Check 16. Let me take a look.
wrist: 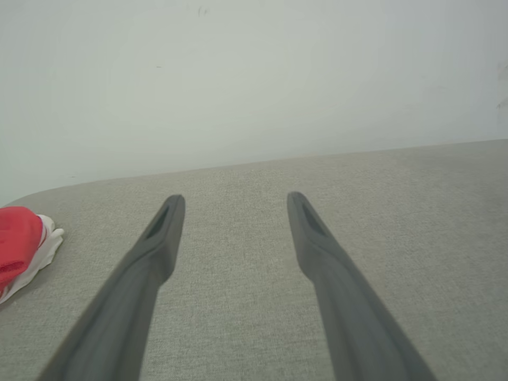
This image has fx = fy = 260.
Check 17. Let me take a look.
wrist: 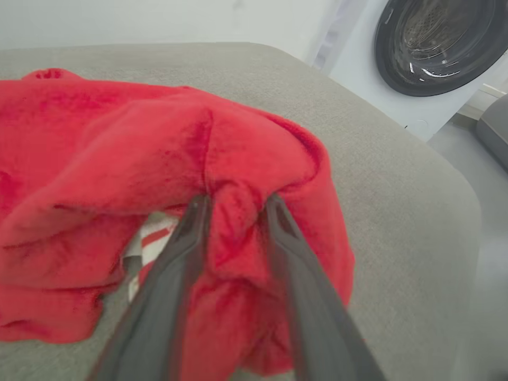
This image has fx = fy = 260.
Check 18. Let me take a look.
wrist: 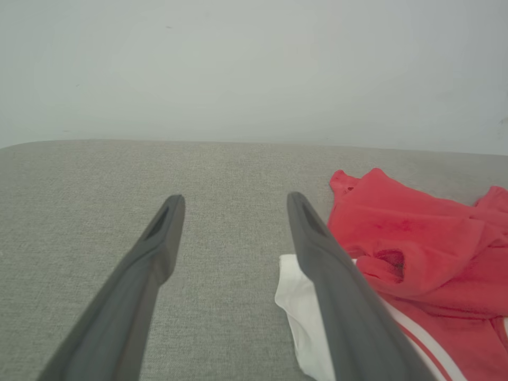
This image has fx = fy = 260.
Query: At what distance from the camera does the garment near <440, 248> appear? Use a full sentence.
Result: The estimated depth of the garment near <440, 248> from the camera is 0.204m.
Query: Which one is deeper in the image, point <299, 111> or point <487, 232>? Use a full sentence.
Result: Comparing point <487, 232> with point <299, 111>, the object at greater depth is point <299, 111>.
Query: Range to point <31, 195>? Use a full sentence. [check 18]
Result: The picture puts point <31, 195> at a depth of 0.295m.
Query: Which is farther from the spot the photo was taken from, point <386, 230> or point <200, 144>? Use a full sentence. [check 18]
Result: Between point <386, 230> and point <200, 144>, the object deeper in the scene is point <200, 144>.
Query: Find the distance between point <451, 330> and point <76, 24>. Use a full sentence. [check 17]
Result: Point <76, 24> lies at a distance from point <451, 330> of about 0.653m.
